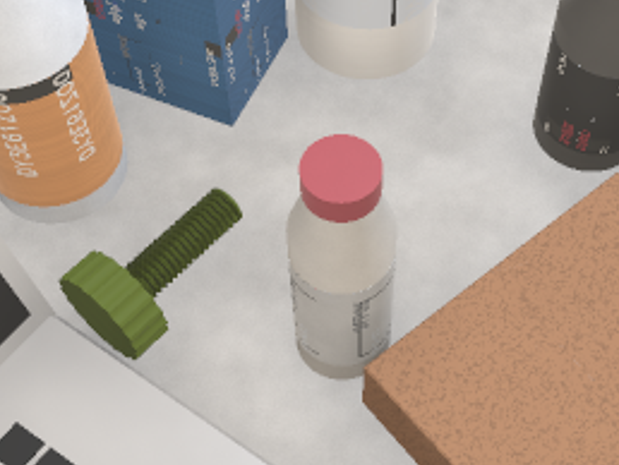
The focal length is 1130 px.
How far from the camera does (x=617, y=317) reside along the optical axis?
477 mm

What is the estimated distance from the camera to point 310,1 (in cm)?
56.6

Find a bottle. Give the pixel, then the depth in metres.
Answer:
(341,257), 0.422 metres

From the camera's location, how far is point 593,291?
484mm

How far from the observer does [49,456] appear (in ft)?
1.58

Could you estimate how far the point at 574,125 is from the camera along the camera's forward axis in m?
0.54

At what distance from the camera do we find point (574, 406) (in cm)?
45.7

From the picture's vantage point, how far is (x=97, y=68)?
50.3 cm
